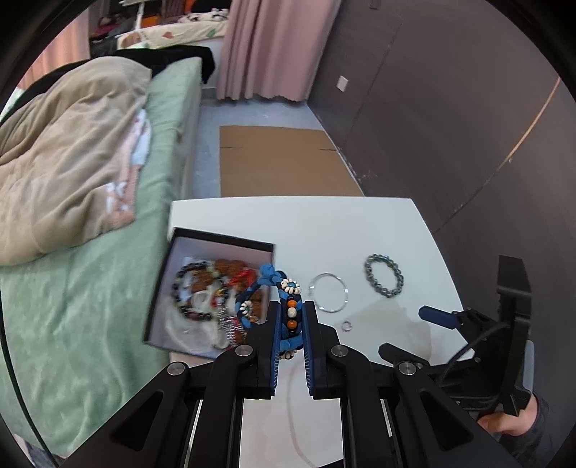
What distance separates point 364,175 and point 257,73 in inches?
39.46

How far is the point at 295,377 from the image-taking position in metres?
0.205

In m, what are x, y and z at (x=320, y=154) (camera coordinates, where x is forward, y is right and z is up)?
(1.153, 0.172, 0.537)

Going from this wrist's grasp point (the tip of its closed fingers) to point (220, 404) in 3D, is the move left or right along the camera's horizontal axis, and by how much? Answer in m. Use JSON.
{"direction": "left", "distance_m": 0.019}

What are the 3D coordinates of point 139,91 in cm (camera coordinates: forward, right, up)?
(35.9, -38.7, 40.7)

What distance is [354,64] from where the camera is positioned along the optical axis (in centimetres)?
87.0

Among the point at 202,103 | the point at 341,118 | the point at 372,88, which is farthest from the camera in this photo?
the point at 202,103

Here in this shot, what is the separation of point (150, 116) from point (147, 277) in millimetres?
426

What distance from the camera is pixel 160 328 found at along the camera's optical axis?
162 millimetres

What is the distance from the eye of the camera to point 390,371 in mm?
66

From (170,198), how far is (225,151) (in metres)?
0.815

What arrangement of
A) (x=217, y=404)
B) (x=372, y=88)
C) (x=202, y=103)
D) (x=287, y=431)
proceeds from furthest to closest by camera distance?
(x=202, y=103) → (x=372, y=88) → (x=287, y=431) → (x=217, y=404)

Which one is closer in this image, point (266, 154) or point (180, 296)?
point (180, 296)

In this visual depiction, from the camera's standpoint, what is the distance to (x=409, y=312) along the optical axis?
273mm

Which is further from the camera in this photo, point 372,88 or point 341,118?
point 341,118

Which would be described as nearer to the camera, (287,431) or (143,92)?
(287,431)

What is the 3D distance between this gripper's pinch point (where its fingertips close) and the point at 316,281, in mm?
142

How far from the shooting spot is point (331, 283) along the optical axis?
271 mm

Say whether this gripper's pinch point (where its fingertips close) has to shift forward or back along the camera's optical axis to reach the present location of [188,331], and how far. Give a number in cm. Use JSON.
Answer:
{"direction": "forward", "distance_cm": 5.0}

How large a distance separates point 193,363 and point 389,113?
3.517ft

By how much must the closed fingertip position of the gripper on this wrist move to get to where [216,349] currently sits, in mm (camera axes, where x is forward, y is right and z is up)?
(47, -65, -54)

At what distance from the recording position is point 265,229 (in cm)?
28.9

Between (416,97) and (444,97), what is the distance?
5.52 inches

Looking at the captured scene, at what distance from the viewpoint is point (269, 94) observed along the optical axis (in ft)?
4.264

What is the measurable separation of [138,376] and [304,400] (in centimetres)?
17.7

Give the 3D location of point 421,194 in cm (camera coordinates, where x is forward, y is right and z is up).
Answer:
(71.5, 49.8, 20.9)

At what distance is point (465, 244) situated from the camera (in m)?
0.552
